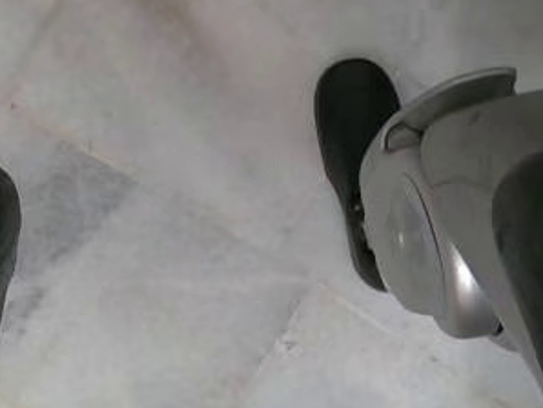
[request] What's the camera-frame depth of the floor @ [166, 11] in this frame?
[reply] 59.0 centimetres
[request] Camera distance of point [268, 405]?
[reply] 65.2 centimetres
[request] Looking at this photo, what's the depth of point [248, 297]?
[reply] 63.5 centimetres
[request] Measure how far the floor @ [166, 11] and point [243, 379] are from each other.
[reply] 31.9 centimetres
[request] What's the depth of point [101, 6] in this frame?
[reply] 59.0 centimetres
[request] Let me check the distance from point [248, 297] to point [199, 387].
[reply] 9.2 centimetres
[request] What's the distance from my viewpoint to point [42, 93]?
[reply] 60.5 centimetres
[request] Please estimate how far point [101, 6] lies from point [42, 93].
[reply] 8.9 centimetres
